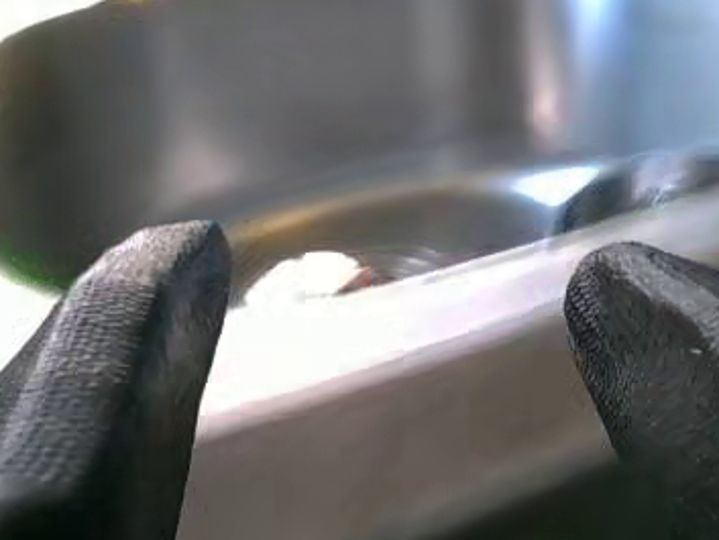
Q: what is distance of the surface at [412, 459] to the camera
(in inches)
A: 5.7 inches
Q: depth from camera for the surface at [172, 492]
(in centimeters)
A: 8.1 centimeters
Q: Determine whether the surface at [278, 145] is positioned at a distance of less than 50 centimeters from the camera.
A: No
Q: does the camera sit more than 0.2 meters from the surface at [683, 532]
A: No
